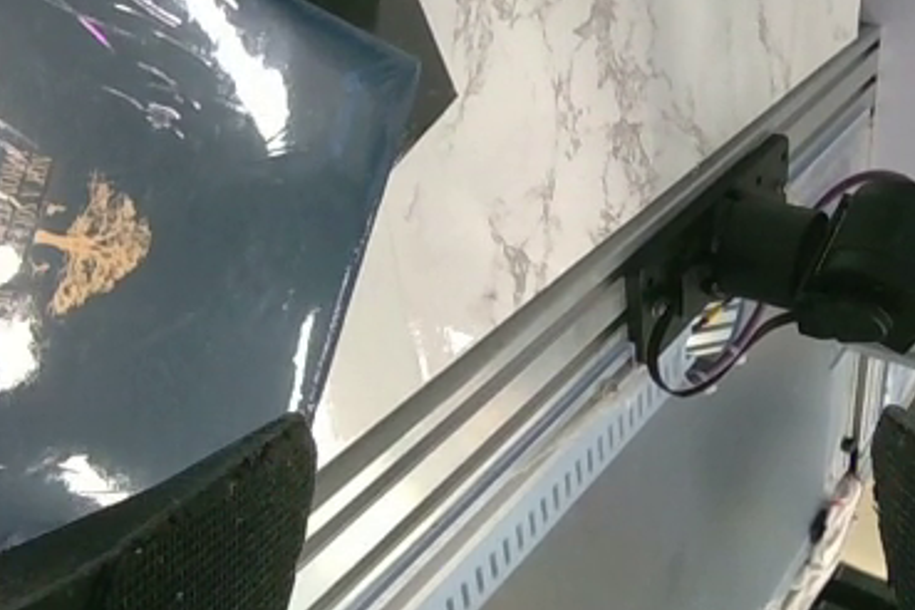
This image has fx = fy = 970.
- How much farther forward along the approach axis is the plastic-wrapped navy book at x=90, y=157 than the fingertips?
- About 79 mm along the axis.
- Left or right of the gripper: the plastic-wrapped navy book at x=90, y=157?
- My answer: left.
